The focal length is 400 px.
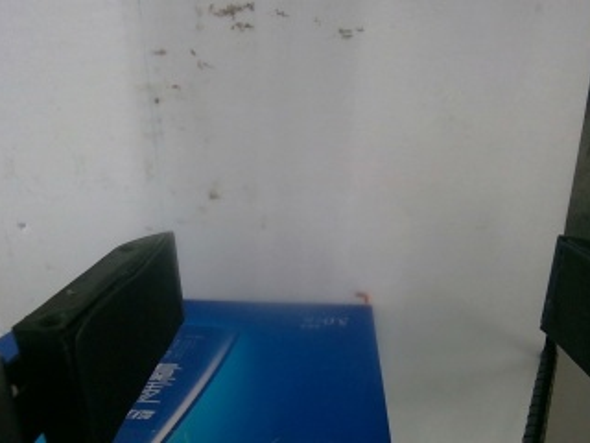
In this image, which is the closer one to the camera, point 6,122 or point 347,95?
point 347,95

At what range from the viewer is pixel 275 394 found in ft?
0.688

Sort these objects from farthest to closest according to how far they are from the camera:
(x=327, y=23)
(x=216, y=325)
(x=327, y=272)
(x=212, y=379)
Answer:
(x=327, y=272) → (x=216, y=325) → (x=327, y=23) → (x=212, y=379)

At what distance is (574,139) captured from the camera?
263 mm

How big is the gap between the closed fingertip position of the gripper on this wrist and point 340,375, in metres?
0.136

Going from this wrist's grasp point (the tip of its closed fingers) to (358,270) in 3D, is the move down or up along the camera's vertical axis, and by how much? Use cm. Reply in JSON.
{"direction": "down", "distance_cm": 3.0}

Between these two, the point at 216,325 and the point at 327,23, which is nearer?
the point at 327,23

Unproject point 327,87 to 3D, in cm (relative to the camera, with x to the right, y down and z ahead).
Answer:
(2.2, -9.1, 27.1)

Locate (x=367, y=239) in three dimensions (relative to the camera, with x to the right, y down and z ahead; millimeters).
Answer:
(55, 13, 296)

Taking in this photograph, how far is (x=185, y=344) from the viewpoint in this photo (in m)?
0.256

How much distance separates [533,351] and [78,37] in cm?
41.0

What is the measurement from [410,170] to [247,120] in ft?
0.392

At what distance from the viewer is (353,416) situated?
192 mm

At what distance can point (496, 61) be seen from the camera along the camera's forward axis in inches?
10.06

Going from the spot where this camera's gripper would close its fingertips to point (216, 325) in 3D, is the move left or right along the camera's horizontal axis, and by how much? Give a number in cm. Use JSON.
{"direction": "left", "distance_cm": 7.1}

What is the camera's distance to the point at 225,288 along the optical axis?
0.319 meters

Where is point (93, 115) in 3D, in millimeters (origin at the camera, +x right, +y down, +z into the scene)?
(-143, -75, 293)

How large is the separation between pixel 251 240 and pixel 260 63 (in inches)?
4.96

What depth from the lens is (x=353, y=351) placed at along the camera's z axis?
24.6 centimetres

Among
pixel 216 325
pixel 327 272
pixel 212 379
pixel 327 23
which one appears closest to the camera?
pixel 212 379

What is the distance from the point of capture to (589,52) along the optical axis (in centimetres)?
24.8

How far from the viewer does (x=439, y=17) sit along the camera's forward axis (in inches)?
9.93

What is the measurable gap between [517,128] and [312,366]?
208mm

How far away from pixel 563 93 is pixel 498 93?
0.043 metres

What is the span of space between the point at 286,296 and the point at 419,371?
12.7 cm

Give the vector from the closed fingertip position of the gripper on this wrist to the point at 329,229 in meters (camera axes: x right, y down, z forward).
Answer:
(0.009, -0.001, 0.185)

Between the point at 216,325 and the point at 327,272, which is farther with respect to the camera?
the point at 327,272
